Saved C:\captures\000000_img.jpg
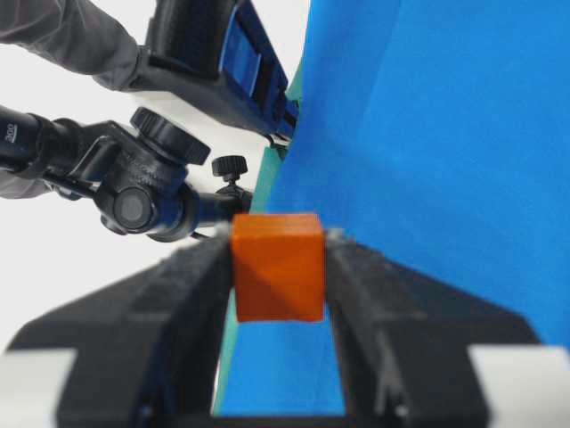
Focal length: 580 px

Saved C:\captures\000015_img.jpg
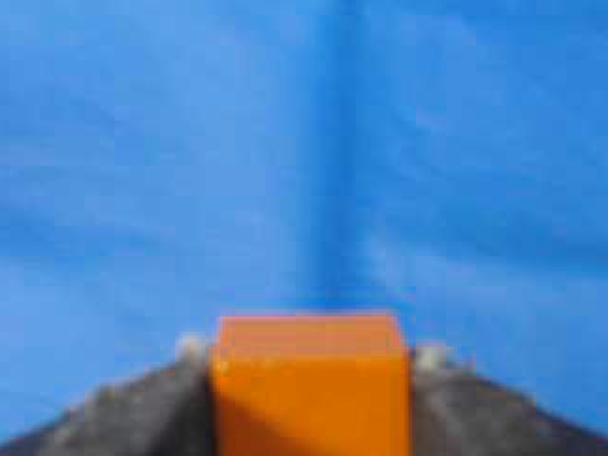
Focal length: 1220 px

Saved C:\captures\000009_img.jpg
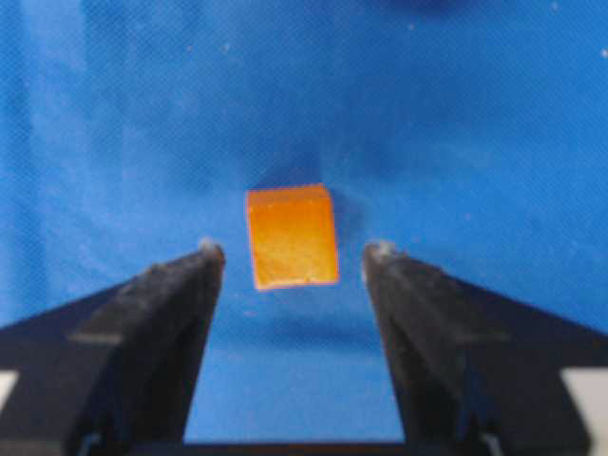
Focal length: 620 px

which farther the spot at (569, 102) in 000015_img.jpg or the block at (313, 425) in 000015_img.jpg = the spot at (569, 102) in 000015_img.jpg
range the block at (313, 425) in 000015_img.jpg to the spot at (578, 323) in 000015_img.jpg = 0.26 m
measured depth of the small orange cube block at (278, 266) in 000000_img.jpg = 0.15 m
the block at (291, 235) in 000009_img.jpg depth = 0.18 m
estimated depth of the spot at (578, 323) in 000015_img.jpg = 0.39 m
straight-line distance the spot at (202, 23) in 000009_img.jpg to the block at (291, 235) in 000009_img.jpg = 0.07 m
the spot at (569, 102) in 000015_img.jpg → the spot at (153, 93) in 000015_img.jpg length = 0.13 m
